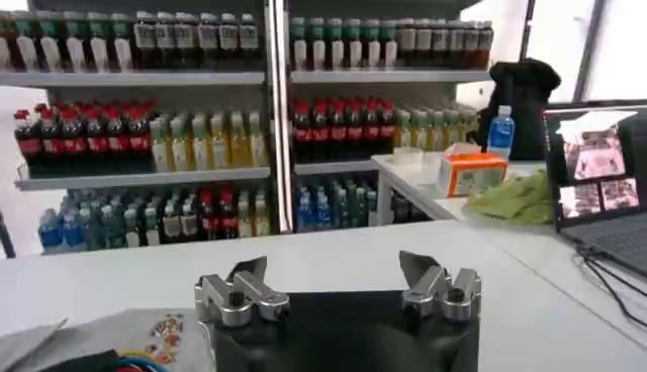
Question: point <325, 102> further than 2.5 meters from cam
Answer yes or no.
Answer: No

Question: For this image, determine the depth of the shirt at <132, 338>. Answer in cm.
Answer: The camera is 33.4 centimeters from the shirt at <132, 338>.

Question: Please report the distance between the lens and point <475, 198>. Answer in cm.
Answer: Looks like 73.4 centimeters.

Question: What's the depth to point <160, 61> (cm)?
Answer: I'd say 120.9 centimeters.

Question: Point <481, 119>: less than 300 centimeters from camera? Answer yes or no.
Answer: Yes

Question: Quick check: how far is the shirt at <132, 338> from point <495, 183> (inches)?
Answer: About 31.8 inches, straight-line.

